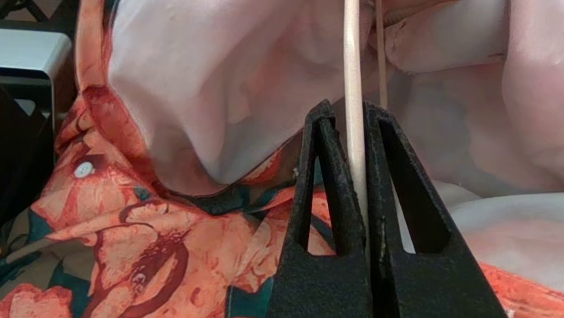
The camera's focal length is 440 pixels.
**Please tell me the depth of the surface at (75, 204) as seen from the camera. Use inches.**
11.6 inches

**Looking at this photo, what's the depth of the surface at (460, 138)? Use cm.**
20.7 centimeters

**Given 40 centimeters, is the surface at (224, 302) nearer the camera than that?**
yes

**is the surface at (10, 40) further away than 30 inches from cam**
no

